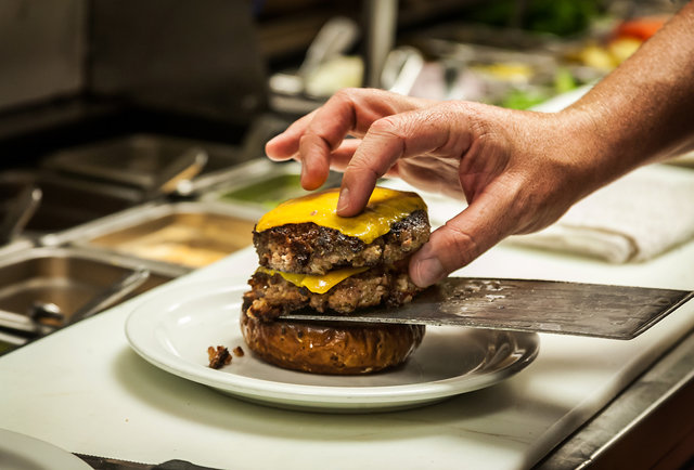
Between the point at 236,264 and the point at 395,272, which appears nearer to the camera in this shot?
the point at 395,272

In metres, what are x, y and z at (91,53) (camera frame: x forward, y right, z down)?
(3.39, -0.94, -0.67)

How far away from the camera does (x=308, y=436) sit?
118 cm

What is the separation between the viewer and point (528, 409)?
1.26 meters

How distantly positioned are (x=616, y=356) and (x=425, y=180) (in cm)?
47

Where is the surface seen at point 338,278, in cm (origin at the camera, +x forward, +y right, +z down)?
(127, -1, 6)

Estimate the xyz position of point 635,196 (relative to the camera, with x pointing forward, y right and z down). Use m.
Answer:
(2.14, 0.67, -0.09)

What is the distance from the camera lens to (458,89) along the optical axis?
389cm

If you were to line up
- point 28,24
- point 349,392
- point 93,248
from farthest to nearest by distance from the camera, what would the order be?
point 28,24 > point 93,248 > point 349,392

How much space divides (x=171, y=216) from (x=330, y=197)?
4.07ft

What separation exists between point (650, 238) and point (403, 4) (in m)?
4.44

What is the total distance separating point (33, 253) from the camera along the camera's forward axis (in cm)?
215

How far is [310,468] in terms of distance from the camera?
1097 millimetres

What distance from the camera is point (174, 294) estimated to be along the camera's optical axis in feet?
4.94

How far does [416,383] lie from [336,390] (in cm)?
13

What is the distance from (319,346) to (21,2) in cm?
220

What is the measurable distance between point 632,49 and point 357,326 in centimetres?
385

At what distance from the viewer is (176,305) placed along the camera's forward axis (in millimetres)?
1476

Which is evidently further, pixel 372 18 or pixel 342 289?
pixel 372 18

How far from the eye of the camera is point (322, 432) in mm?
1191

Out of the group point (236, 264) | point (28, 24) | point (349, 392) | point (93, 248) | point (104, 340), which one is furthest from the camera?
point (28, 24)

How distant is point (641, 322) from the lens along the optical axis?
3.86 feet

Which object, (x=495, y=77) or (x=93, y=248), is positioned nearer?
(x=93, y=248)
